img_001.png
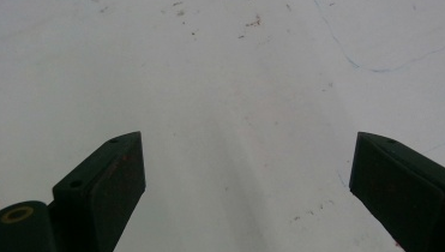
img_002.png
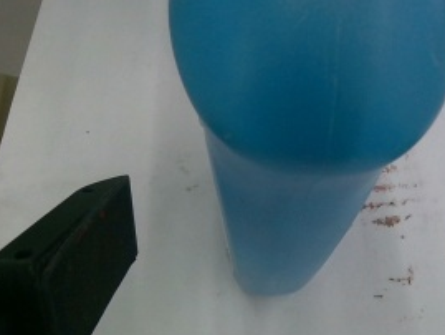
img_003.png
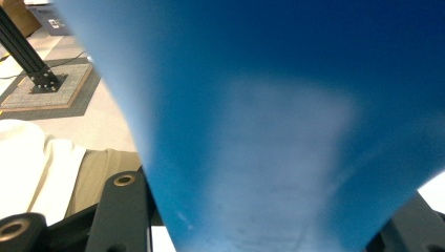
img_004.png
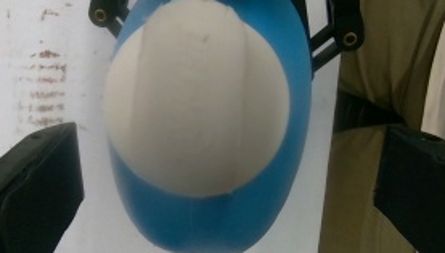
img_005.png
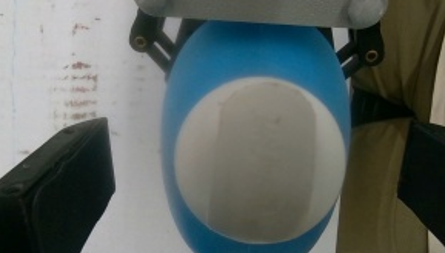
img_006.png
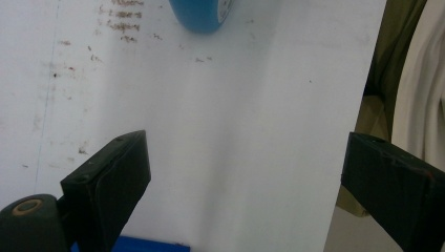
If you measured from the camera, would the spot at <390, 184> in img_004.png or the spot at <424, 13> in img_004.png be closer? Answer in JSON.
{"value": "spot at <390, 184> in img_004.png"}
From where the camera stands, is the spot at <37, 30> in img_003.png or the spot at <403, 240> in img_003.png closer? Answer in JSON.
{"value": "spot at <403, 240> in img_003.png"}
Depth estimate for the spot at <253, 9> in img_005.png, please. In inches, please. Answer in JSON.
{"value_in": 2.7}
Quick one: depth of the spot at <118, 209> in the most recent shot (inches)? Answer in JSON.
{"value_in": 2.7}
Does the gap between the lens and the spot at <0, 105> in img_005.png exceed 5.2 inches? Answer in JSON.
{"value": true}
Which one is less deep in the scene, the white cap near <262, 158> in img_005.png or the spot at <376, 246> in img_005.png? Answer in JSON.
{"value": "white cap near <262, 158> in img_005.png"}
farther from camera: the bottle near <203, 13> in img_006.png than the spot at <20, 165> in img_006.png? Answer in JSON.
{"value": false}
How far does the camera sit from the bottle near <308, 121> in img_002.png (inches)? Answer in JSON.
{"value_in": 2.0}
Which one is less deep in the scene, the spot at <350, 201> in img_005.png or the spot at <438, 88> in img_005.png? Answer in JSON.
{"value": "spot at <438, 88> in img_005.png"}
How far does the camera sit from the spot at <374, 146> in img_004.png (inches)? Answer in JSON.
{"value_in": 16.2}
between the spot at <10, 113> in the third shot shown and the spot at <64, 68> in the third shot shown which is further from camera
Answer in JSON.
{"value": "spot at <64, 68> in the third shot shown"}
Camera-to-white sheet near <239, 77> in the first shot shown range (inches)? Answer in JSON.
{"value_in": 8.6}
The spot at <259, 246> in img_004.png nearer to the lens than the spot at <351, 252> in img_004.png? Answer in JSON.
{"value": true}
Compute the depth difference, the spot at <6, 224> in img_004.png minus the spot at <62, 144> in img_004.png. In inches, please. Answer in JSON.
{"value_in": -0.9}
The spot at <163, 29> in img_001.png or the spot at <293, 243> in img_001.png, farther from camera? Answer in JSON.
{"value": "spot at <163, 29> in img_001.png"}
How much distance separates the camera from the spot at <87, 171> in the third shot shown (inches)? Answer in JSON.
{"value_in": 13.0}
